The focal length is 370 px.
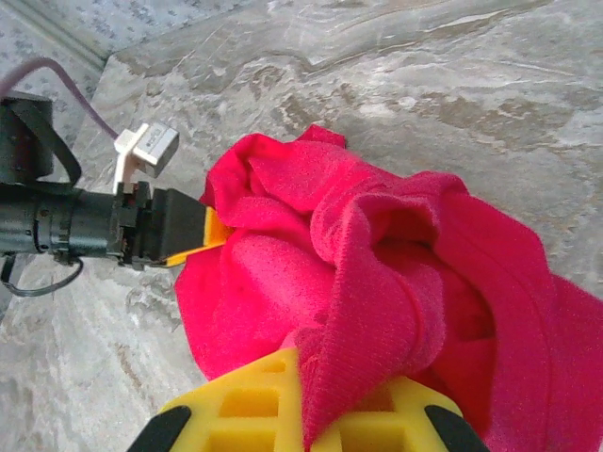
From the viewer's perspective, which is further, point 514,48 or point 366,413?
point 514,48

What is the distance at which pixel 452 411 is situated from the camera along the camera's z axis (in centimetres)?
6.1

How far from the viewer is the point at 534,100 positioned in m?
0.285

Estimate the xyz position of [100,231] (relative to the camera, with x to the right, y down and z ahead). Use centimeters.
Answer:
(-15.6, 0.4, 28.2)

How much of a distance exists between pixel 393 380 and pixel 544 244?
0.766ft

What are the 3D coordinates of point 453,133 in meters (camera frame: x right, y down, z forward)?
(0.128, -0.079, 0.310)

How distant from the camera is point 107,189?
1.823 ft

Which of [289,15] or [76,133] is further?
[76,133]

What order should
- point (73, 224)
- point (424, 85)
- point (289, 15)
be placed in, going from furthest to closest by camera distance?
1. point (289, 15)
2. point (424, 85)
3. point (73, 224)

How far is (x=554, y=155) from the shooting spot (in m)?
0.266

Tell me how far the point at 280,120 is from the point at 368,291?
371 mm

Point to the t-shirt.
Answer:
(377, 245)

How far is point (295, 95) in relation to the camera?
0.419 metres

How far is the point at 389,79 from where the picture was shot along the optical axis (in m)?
0.361

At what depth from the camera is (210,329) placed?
31.4cm

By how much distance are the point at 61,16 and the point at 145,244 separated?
638 millimetres

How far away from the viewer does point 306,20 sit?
45.2cm

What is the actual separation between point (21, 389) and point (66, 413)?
0.395ft
